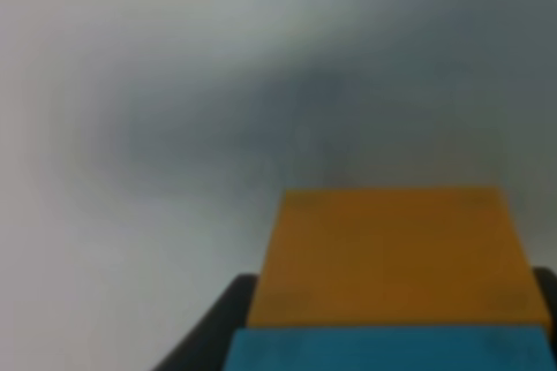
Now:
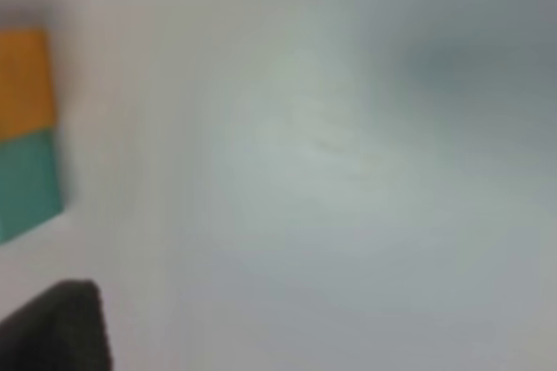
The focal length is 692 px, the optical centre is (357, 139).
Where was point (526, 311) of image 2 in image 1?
out of view
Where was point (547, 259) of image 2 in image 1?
out of view
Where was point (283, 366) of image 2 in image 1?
out of view
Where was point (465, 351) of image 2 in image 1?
out of view
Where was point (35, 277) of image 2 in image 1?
out of view
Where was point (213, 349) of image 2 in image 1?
out of view
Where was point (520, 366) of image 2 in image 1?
out of view
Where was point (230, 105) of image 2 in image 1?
out of view
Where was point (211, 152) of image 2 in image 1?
out of view
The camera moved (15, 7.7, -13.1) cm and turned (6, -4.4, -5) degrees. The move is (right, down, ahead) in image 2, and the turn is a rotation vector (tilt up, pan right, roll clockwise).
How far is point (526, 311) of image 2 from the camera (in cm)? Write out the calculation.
Match in image 1: out of view, so can't triangulate
Depth by eye ≈ 26.3 cm
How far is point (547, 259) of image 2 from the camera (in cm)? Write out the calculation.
Match in image 1: out of view, so can't triangulate
Depth by eye ≈ 25.9 cm
